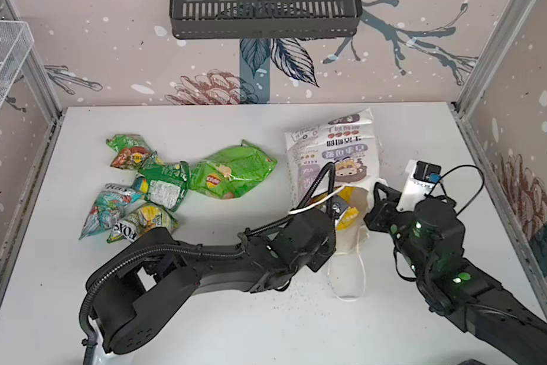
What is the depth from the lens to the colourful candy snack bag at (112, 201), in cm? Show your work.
True span ≈ 18.1 cm
Edge pixels: (82, 229), (142, 173)
Apparent span = √((142 - 82)² + (229 - 173)²) = 82 px
Focal length ≈ 430 px
Distance from the camera = focal length · true span / apparent span = 430 · 18.1 / 82 = 94.9 cm
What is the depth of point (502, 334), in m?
0.532
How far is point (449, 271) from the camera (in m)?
0.618
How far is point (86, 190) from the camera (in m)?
1.055
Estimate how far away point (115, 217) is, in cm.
95.7
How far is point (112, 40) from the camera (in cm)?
110.2
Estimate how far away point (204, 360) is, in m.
0.815
